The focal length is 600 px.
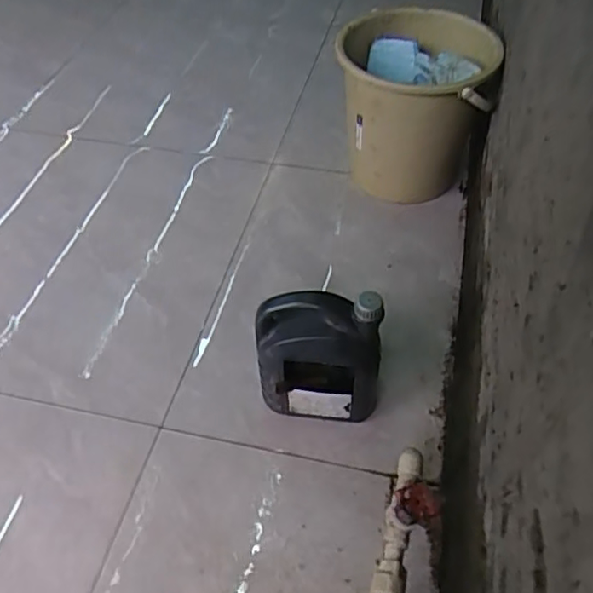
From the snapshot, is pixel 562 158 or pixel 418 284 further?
pixel 418 284

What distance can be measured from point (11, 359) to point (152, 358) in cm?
29.9

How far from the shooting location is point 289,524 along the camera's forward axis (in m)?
1.012

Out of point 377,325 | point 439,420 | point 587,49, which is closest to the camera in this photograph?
point 587,49

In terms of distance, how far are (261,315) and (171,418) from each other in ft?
0.986

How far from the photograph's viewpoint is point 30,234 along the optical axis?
1559mm

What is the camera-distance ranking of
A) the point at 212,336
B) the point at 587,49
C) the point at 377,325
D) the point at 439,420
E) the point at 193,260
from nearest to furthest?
the point at 587,49, the point at 377,325, the point at 439,420, the point at 212,336, the point at 193,260

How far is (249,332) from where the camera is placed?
4.187 feet

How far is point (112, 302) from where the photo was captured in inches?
53.54

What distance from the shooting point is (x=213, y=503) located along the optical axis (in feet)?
3.406

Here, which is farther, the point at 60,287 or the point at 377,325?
the point at 60,287

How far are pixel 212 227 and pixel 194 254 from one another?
109mm

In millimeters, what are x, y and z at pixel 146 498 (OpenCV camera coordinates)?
(-261, 350, 1044)

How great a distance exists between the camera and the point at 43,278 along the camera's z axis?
136.9 cm

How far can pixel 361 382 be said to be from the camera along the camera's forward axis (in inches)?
41.97

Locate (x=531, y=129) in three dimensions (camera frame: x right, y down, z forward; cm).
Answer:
(34.8, -24.7, 89.1)

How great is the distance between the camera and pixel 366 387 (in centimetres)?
107.7

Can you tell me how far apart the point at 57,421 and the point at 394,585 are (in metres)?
0.707

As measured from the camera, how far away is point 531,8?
1.155 meters

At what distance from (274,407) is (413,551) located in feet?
1.143

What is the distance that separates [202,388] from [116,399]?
0.168m

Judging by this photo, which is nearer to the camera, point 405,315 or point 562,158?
point 562,158

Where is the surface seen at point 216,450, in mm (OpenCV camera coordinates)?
(-147, 283, 1109)
